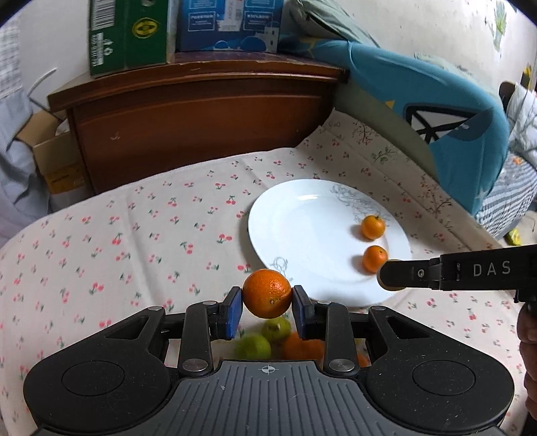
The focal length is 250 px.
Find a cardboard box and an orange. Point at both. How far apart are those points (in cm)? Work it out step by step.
Cardboard box: at (129, 37), depth ~ 20.9 cm
Orange: at (265, 289), depth ~ 14.0 cm
Gap across the image ~ 33.2 cm
Depth gap = 20.9 - 14.0 = 6.9 cm
Distance = sqrt(gap across the image**2 + depth gap**2) = sqrt(33.2**2 + 6.9**2) = 33.9 cm
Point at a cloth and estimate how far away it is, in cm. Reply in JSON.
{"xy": [164, 239], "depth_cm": 26.5}
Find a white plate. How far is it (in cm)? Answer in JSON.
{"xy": [302, 224], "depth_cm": 30.4}
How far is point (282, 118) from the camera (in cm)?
41.1
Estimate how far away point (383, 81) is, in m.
0.31
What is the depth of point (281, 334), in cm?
18.5
